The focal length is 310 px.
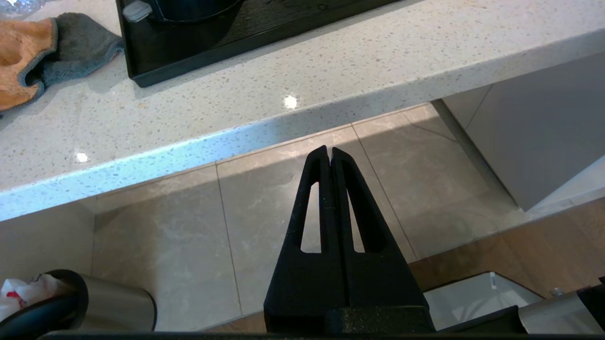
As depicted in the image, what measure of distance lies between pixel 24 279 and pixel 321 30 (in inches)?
44.16

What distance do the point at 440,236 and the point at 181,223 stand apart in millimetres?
1013

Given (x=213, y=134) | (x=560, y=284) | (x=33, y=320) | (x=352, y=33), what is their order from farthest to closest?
(x=560, y=284) → (x=33, y=320) → (x=352, y=33) → (x=213, y=134)

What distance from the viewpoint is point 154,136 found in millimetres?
293

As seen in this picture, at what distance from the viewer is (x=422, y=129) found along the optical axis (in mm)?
1340

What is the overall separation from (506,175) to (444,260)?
39.5cm

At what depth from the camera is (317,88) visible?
0.307 metres

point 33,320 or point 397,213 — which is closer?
point 33,320

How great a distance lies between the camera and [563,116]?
84.3 cm

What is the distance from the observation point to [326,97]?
0.300 m

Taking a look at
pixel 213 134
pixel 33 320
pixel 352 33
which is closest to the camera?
pixel 213 134

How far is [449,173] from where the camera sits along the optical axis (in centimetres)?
123.8

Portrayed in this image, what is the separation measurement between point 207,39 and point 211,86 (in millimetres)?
72

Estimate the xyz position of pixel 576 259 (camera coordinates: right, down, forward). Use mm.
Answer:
(938, 294, 1037)

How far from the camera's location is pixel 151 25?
37.0cm

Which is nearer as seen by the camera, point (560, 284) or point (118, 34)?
point (118, 34)

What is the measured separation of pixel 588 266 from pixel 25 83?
4.894ft

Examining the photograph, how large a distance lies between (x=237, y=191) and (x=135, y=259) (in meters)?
0.473

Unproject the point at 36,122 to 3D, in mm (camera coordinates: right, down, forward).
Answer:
(-275, -53, 312)

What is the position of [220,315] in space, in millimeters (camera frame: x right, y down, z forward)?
(-292, 506, 1081)

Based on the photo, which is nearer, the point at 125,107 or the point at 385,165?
the point at 125,107

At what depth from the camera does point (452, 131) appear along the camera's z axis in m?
1.321

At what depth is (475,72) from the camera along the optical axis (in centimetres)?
32.0
